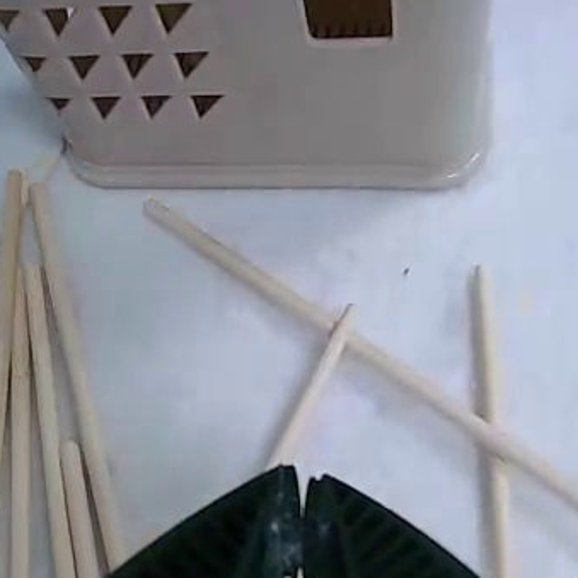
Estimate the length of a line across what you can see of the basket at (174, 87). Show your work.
Real size ≈ 13.8 cm
Edges: (36, 88), (490, 88)
Size in pixels = 490 − 36 = 454 px
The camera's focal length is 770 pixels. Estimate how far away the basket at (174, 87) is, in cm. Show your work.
Depth = focal length × real size ÷ size in pixels = 770 × 13.8 ÷ 454 = 23.4 cm
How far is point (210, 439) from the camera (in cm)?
22.8
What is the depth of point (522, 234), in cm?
24.3
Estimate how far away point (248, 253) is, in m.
0.256
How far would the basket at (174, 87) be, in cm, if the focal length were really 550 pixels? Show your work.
Depth = focal length × real size ÷ size in pixels = 550 × 13.8 ÷ 454 = 16.7 cm
